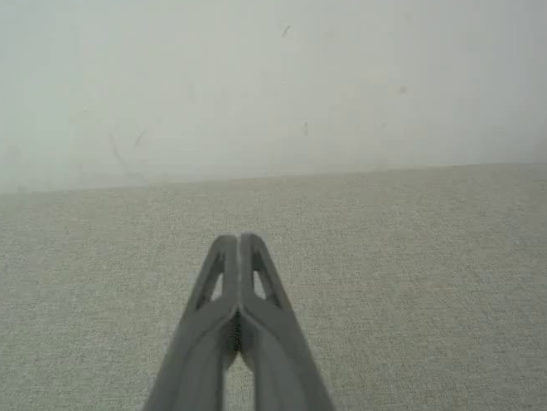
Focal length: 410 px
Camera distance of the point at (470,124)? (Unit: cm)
About 58.7 cm from the camera.
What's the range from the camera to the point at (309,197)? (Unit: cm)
The camera is 40.0 cm from the point at (309,197).
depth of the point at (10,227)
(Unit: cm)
The depth is 37.5 cm.
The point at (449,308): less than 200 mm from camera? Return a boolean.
False
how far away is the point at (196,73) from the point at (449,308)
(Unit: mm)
That's roughly 393 mm.
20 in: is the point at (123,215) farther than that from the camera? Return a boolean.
False
